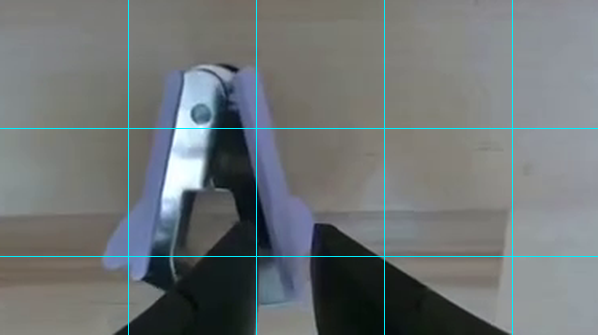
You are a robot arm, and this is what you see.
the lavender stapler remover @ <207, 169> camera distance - 11 cm
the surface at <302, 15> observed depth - 12 cm
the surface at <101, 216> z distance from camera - 12 cm
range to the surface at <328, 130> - 12 cm
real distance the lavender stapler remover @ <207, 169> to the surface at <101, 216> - 3 cm
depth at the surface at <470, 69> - 12 cm
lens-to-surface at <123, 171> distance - 12 cm
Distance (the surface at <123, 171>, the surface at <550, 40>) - 10 cm
